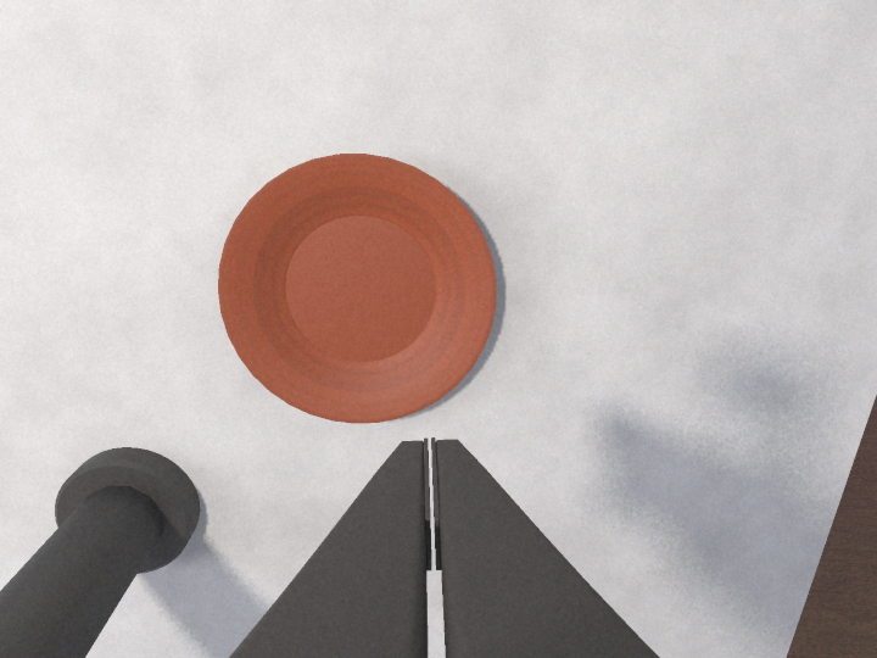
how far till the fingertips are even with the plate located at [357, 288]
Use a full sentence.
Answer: Counting only the direction the gripper points, the plate located at [357, 288] is ahead of the jaw tips by 245mm.
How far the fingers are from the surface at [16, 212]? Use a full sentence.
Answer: The distance from the fingertips to the surface at [16, 212] is 348mm.
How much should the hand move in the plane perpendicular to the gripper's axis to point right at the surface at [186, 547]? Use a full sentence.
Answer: In the wrist camera view, aligning the jaws with the surface at [186, 547] takes a move of 174mm left and 207mm down.
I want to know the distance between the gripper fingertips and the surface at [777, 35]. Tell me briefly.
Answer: Straight-line range from the fingertips to the surface at [777, 35]: 358mm.
